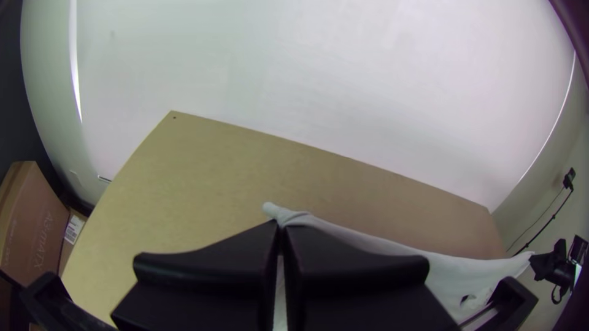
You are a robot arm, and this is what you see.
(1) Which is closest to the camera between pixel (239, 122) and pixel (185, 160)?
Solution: pixel (185, 160)
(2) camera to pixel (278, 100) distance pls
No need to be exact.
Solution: roughly 0.43 m
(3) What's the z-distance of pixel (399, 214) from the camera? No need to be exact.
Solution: roughly 0.40 m
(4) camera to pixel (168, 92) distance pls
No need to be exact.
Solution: roughly 0.42 m
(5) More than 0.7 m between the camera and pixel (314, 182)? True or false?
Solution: false
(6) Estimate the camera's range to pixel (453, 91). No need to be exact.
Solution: roughly 0.36 m
